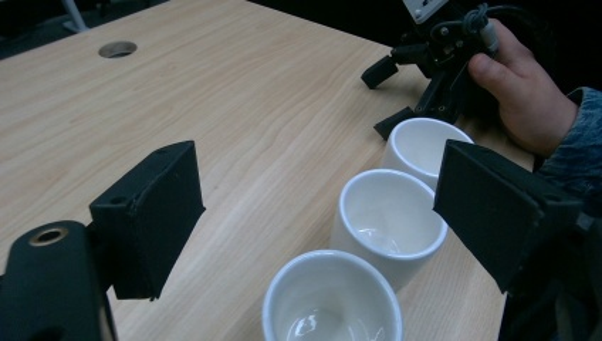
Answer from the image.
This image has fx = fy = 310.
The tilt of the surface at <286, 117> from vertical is 90°.
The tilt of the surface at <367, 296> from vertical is 8°.
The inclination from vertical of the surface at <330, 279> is 10°.
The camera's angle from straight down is 42°.
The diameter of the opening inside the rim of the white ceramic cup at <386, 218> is 0.057 m.
